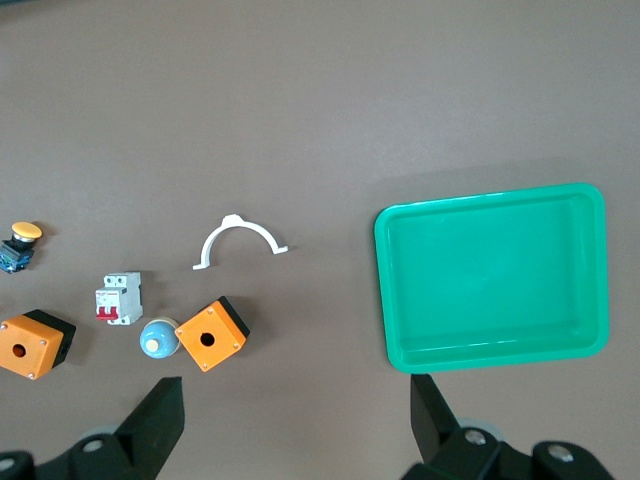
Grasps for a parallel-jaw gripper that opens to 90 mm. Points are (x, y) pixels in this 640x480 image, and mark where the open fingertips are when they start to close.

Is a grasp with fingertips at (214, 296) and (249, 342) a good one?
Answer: Yes

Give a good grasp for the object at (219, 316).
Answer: [[214, 296], [248, 343]]

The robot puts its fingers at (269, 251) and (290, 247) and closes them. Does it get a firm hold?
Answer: Yes

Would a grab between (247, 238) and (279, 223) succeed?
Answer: Yes

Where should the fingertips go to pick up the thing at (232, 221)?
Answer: [[229, 208], [235, 232]]

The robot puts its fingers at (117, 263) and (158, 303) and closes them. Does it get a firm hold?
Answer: No

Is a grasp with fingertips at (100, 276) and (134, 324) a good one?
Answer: Yes

